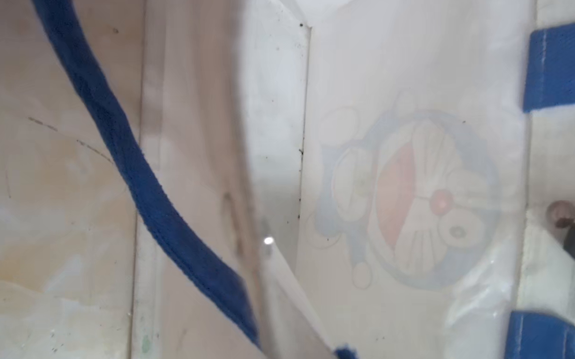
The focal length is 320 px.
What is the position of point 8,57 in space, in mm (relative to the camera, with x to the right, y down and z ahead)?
(-158, -64, 218)

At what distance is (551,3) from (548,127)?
0.06 m

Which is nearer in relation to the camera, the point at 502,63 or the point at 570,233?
the point at 570,233

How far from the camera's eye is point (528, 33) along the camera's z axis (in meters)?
0.16

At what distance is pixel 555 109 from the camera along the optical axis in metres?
0.15

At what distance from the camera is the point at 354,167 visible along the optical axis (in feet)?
0.85

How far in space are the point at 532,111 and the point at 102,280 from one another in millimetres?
291

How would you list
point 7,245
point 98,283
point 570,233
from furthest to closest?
point 98,283, point 7,245, point 570,233

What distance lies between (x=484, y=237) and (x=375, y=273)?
87 mm

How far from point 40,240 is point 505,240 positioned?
0.28 m

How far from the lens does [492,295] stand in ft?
0.54

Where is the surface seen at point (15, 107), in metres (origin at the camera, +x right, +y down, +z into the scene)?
(-0.157, -0.038, 0.219)

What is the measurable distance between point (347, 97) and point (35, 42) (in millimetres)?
206

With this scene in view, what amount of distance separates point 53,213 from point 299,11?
238 millimetres

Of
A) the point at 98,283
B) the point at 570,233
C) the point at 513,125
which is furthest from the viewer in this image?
the point at 98,283

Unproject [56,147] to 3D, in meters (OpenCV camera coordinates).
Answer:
(-0.143, -0.017, 0.229)

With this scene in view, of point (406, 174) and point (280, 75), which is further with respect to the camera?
point (280, 75)

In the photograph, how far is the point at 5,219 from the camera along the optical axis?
213 millimetres

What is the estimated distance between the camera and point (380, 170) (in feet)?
0.78

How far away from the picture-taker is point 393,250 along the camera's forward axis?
22.3 cm

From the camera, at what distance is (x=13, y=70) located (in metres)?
0.22

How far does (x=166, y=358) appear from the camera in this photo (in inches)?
10.08
